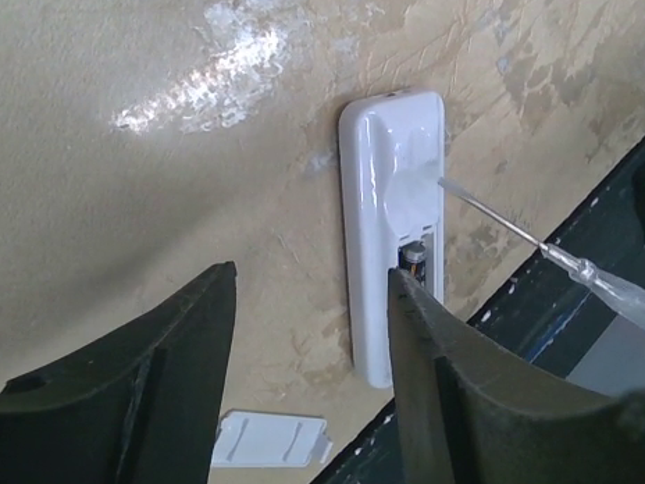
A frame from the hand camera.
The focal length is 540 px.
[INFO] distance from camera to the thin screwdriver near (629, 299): 21 centimeters
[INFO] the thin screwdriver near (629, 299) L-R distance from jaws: Right by 12 centimeters
